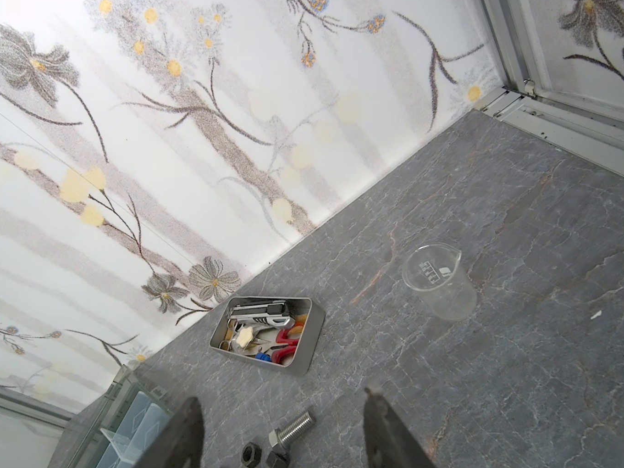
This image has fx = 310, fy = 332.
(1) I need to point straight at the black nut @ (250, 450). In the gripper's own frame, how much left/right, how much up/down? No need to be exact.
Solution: To line the gripper up with the black nut @ (250, 450) in its own frame, it should move 3 centimeters to the left and 28 centimeters down.
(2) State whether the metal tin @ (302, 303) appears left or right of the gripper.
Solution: The metal tin @ (302, 303)? right.
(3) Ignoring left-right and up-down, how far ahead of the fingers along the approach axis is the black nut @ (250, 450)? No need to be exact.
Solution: 15 centimeters more.
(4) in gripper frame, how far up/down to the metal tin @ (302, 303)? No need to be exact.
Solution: The gripper's vertical error to the metal tin @ (302, 303), expressed in its own frame, is 18 centimeters down.
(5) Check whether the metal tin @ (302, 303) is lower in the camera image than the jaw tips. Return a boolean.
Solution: False.
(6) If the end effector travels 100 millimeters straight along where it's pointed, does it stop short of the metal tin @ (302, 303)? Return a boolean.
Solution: true
